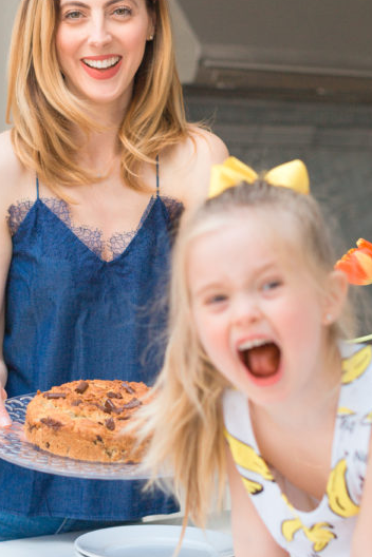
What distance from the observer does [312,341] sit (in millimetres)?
695

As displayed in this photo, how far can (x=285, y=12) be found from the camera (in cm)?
346

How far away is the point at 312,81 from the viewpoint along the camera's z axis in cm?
349

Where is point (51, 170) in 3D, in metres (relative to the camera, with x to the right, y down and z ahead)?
(-0.15, -0.12, 1.33)

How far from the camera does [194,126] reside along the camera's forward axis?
1444 millimetres

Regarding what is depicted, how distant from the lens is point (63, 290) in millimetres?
1335

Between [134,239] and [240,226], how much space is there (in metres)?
0.67

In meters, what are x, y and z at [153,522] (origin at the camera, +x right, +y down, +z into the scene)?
(-0.04, 0.27, 1.32)

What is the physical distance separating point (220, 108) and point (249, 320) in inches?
128

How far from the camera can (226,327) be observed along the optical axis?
0.68 metres

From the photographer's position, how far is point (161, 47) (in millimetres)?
1375

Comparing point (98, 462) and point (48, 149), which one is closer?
point (98, 462)

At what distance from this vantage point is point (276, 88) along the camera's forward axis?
11.4 ft

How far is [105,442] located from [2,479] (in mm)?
222

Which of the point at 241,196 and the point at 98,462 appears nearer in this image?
the point at 241,196

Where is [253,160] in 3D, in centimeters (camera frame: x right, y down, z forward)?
(22, -39, 387)

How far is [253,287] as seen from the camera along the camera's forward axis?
2.23 ft

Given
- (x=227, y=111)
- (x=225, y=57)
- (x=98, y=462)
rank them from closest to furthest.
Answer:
(x=98, y=462), (x=225, y=57), (x=227, y=111)

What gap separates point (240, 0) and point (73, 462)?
8.30 ft

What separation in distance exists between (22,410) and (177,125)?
0.39 metres

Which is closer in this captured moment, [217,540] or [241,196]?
[241,196]

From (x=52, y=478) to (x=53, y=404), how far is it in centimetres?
14

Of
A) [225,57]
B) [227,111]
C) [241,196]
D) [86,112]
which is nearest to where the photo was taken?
[241,196]
